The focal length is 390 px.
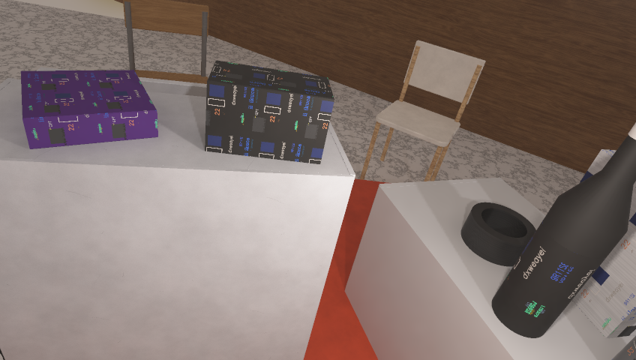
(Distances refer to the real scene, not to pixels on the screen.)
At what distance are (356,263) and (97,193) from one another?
61.8 centimetres

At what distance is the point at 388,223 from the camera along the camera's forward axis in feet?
2.470

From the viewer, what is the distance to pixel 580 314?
58.2 centimetres

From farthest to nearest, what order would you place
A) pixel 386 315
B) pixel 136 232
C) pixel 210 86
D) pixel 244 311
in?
pixel 386 315, pixel 244 311, pixel 136 232, pixel 210 86

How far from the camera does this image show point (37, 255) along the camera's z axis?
15.49 inches

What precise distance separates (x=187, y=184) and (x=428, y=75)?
2.304 metres

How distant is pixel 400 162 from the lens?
2.861m

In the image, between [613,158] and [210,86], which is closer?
[210,86]

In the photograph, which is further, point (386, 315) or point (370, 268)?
point (370, 268)

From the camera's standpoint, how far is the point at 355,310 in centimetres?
89.8

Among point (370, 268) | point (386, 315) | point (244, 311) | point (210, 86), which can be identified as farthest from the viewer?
point (370, 268)

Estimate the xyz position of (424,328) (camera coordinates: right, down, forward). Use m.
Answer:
(0.180, 0.249, 0.660)

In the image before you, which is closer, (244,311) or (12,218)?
(12,218)

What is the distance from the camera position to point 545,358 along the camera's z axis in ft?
1.653

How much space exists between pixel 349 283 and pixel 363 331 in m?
0.110

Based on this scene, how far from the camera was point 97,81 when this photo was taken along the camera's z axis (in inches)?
16.53

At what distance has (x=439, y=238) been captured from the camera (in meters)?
0.673

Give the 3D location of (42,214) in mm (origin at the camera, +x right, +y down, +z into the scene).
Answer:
(-258, 32, 368)

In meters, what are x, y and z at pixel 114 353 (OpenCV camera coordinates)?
(-0.261, 0.222, 0.503)

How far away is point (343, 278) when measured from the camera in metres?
0.979

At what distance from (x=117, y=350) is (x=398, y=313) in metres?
0.468

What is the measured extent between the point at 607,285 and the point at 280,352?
0.472 metres

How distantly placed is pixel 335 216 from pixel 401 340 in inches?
16.02
